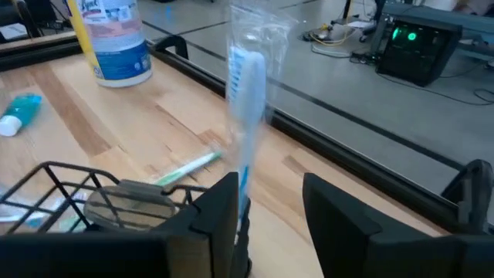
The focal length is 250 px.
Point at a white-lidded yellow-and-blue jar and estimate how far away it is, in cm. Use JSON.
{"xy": [116, 42], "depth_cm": 41.4}
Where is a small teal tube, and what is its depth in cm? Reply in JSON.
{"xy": [19, 112], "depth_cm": 37.1}
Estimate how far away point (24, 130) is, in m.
0.365
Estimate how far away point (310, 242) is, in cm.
24.5
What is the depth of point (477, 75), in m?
2.506
